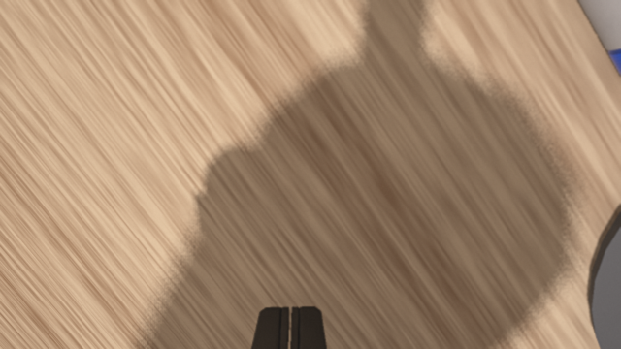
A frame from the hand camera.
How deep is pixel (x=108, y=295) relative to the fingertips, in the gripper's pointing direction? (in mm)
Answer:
roughly 32mm
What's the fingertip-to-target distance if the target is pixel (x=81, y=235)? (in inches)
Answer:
roughly 3.4in
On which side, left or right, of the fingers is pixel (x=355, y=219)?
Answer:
right
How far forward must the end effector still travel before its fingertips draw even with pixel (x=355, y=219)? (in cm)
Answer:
roughly 1.0cm
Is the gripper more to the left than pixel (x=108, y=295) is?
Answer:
no
